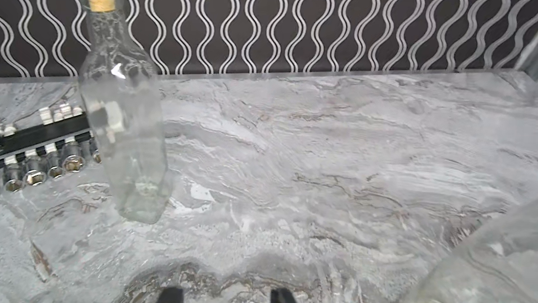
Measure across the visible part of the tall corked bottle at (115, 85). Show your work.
Physical size: about 6.0 cm
Endpoints: (81, 91), (155, 80)
Size in the image = sqrt((155 - 81)^2 + (91 - 80)^2) = 75 px
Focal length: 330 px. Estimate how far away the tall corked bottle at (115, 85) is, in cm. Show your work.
Distance from the camera = focal length * physical size / size in the image = 330 * 6.0 / 75 = 26.4 cm
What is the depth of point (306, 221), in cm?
40.6
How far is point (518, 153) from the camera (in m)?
0.506
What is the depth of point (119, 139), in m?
0.300
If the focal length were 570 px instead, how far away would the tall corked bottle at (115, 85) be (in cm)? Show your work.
Distance from the camera = focal length * physical size / size in the image = 570 * 6.0 / 75 = 45.6 cm
